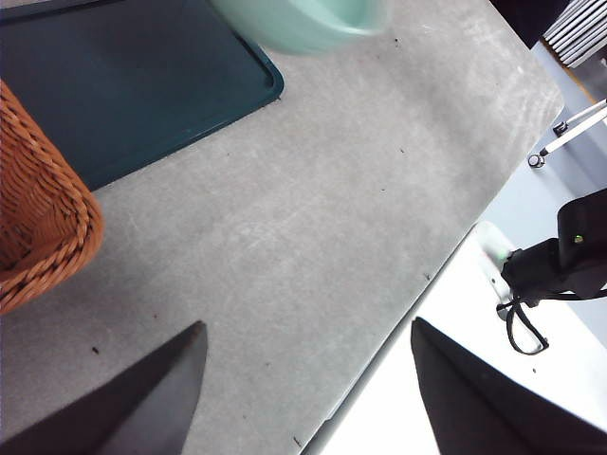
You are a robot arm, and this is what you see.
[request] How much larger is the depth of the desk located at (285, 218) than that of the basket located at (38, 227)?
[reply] Around 0.127 m.
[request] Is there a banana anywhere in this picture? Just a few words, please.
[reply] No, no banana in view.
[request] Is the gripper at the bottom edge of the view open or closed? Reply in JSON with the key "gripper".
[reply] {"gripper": "open"}
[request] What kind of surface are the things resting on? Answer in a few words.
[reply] a grey, speckled tabletop
